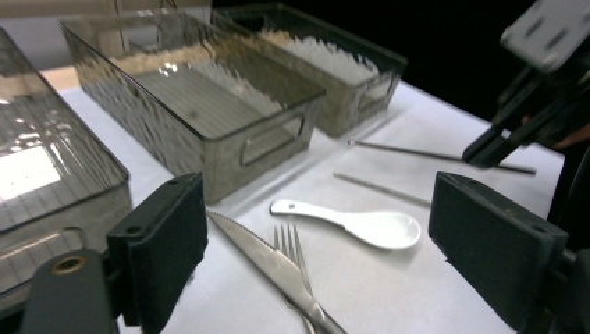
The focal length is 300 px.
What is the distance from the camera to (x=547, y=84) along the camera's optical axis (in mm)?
259

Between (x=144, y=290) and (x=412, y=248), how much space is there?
263 mm

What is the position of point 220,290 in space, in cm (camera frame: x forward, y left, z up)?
(21.9, 5.4, -8.9)

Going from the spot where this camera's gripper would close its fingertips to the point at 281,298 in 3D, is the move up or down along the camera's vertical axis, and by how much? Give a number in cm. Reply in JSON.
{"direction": "down", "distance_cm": 8.9}

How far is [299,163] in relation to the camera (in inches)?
13.38

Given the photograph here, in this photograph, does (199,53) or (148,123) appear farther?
(199,53)

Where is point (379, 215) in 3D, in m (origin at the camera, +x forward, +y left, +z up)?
(0.287, -0.080, -0.045)

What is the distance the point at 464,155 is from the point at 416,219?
0.276ft

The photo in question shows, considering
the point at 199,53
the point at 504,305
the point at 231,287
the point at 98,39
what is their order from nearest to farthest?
the point at 504,305, the point at 231,287, the point at 98,39, the point at 199,53

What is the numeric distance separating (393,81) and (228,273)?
0.34 metres

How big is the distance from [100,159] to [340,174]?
0.741ft

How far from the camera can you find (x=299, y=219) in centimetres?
28.1

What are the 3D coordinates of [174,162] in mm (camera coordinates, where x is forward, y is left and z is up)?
(273, 109, 5)

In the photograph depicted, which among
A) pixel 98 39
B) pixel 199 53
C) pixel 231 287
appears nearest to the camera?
pixel 231 287

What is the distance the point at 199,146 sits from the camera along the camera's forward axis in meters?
0.23

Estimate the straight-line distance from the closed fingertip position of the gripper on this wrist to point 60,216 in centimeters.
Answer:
14.1

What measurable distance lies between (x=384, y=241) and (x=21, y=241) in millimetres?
245

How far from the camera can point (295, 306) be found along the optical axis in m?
0.22

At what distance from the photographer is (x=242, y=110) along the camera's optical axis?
0.39m

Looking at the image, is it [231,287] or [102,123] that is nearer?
[231,287]

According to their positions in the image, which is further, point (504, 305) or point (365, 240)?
point (365, 240)

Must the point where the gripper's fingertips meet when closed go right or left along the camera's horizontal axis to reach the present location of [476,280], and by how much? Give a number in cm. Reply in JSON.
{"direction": "right", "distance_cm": 3.8}

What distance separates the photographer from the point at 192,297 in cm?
21.1

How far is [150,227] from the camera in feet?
0.22

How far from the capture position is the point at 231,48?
1.262ft

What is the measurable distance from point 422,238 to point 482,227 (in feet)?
0.77

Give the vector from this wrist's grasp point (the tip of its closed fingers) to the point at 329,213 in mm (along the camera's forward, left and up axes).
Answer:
(163, -22, -35)
